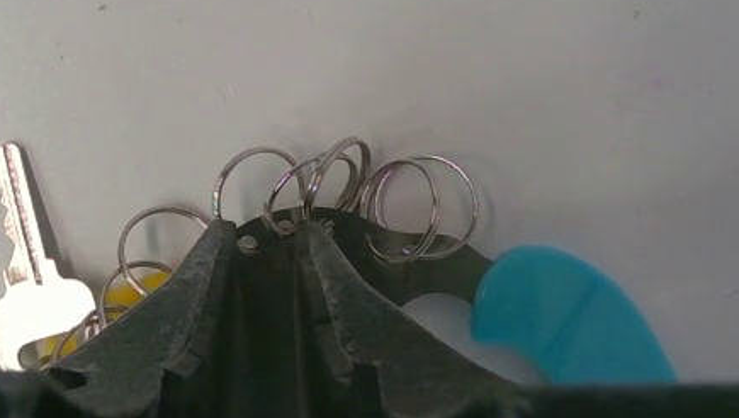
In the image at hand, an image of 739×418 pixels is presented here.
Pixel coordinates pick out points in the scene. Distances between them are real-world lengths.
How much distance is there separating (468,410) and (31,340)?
5.65 inches

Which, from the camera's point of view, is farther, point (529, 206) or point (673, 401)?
point (529, 206)

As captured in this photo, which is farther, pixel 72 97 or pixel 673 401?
pixel 72 97

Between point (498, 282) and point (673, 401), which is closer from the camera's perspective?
point (673, 401)

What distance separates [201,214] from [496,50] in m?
0.08

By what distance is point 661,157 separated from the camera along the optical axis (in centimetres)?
17.9

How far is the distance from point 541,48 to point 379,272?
0.211 feet

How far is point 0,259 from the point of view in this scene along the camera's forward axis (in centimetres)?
15.6

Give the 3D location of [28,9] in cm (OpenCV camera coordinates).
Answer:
(-7.8, -4.6, 15.6)

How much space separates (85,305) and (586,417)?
0.14 metres

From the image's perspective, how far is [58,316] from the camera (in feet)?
0.52

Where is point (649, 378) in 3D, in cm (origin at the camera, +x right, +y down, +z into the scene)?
(6.2, 3.8, 17.7)

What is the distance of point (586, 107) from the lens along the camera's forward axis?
17.6 cm

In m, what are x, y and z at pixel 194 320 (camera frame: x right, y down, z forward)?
(-0.023, 0.014, 0.094)

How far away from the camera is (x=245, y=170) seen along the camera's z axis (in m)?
0.16

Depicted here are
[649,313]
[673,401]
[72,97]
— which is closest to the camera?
[673,401]

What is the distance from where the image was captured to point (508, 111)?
0.17 m

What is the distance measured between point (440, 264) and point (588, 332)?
3.7 cm

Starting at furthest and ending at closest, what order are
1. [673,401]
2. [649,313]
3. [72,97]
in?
[649,313], [72,97], [673,401]

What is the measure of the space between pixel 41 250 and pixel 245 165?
0.05m

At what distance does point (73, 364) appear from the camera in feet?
0.26

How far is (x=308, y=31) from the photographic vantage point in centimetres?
16.6

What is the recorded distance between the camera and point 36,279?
0.16m
